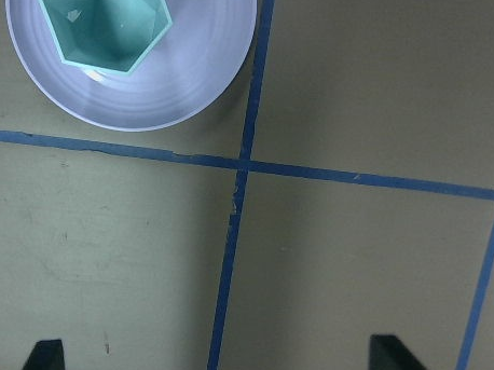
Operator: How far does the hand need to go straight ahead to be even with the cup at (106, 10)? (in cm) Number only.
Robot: 27.8
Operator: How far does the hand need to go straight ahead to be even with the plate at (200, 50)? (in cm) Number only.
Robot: 28.1
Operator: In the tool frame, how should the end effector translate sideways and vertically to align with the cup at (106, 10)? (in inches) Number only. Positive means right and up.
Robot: [-2.8, 6.3]
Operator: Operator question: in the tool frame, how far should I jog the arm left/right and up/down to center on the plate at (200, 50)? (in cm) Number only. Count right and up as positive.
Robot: [0.7, 12.8]
